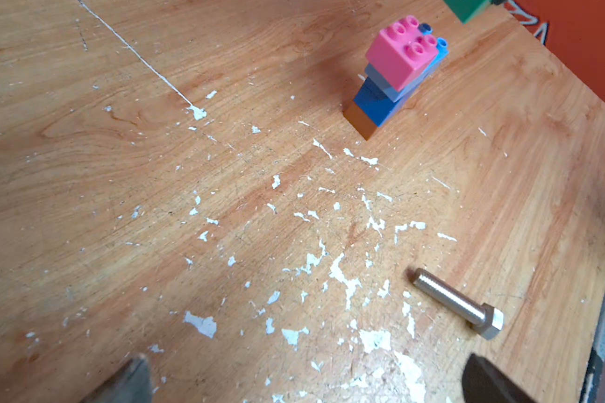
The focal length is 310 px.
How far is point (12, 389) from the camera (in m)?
0.142
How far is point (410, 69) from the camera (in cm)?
21.6
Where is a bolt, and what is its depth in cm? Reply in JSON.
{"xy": [486, 317], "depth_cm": 22.4}
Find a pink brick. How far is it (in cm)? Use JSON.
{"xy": [402, 50], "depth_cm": 21.7}
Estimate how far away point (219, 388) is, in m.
0.168
